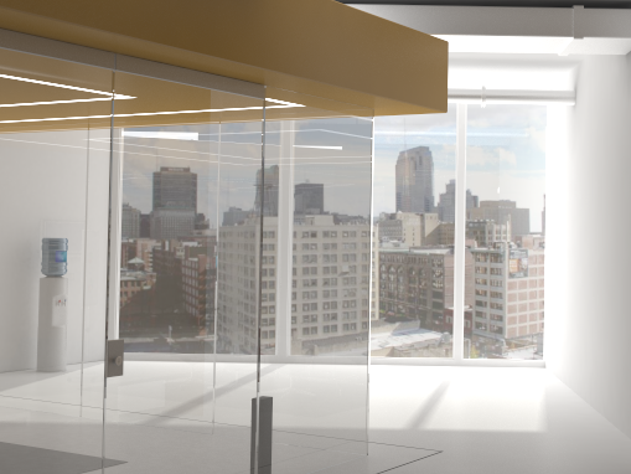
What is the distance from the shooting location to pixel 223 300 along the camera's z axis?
8637 millimetres

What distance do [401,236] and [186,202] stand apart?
390 inches

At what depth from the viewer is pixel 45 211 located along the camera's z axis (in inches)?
281

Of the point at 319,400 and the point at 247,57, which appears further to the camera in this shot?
the point at 319,400

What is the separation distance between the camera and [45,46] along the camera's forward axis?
708cm

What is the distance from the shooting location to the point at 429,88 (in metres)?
10.3

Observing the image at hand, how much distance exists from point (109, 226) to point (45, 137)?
82cm

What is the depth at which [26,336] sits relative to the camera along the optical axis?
23.0ft

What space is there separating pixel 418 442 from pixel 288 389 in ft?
7.58

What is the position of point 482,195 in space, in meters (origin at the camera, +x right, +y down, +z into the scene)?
(2.73, -0.68, 17.78)

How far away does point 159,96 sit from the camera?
26.2 ft

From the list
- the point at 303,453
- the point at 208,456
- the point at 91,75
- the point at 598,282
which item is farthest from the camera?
the point at 598,282

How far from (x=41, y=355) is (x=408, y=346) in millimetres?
11264

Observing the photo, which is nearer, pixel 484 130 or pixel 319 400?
pixel 319 400

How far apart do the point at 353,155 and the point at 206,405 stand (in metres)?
2.89

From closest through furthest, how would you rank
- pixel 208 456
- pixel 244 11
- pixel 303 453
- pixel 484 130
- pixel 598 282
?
pixel 244 11
pixel 208 456
pixel 303 453
pixel 598 282
pixel 484 130

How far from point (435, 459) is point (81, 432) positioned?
3965mm

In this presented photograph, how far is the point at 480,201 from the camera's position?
58.4ft

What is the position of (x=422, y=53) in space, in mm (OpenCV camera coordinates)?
(999, -1714, 10207)

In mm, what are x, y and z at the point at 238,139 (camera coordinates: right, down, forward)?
(-606, -774, 8757)

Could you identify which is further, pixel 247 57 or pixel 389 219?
pixel 389 219

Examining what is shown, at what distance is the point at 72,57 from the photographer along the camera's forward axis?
7273mm

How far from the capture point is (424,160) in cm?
1785
